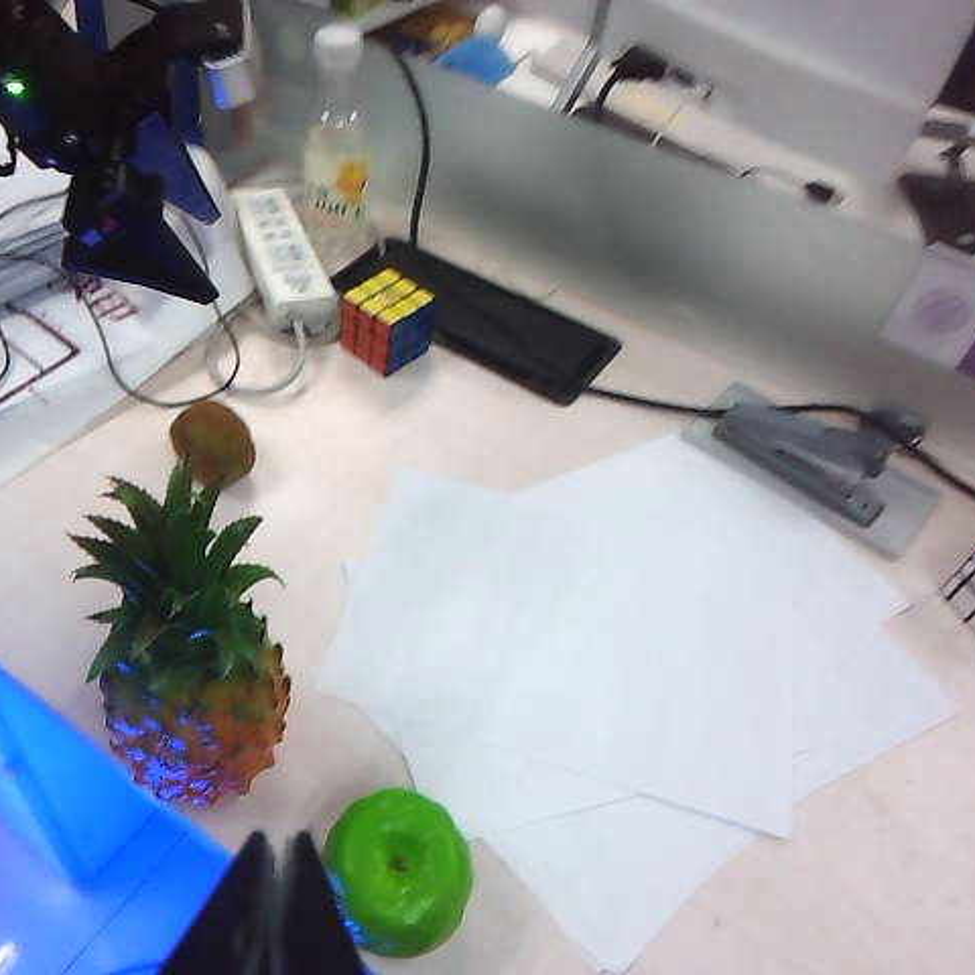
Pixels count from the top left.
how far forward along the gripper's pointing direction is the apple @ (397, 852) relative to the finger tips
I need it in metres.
0.243 metres
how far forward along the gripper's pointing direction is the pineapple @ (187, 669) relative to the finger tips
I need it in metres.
0.278 metres
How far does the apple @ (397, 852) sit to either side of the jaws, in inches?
0.8 inches right
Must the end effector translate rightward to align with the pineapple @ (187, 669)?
no
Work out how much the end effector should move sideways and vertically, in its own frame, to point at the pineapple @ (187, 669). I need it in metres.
0.085 metres left, 0.235 metres down
